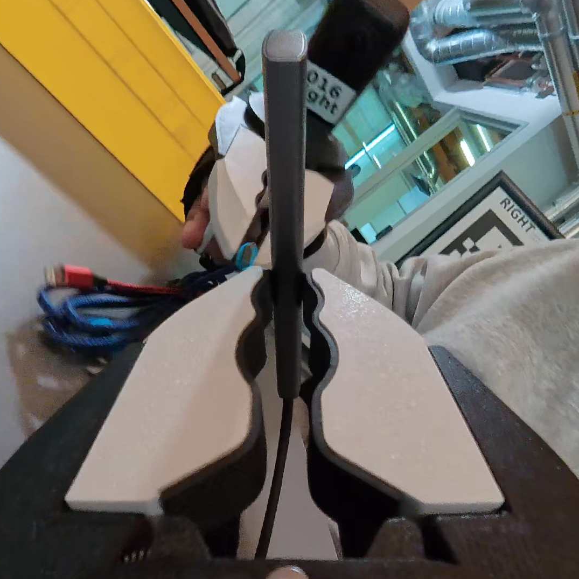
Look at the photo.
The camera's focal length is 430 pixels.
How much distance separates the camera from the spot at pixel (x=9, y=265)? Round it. 0.18 m
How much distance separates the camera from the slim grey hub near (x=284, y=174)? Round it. 0.11 m
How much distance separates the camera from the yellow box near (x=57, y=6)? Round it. 0.32 m
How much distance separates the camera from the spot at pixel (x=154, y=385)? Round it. 0.08 m
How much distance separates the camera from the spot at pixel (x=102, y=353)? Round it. 0.18 m
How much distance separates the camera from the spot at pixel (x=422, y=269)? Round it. 0.48 m
